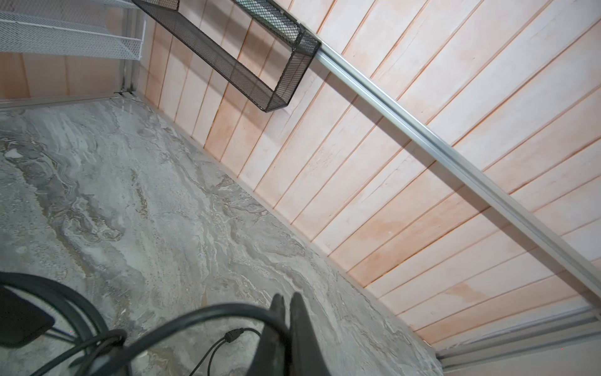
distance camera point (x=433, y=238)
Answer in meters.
0.502 m

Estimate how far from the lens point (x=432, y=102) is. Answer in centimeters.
40.6 cm

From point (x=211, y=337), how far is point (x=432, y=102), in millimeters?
558 mm

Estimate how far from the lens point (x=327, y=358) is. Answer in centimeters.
41.6 cm

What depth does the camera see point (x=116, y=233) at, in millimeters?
366 mm

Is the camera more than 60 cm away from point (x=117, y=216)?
No

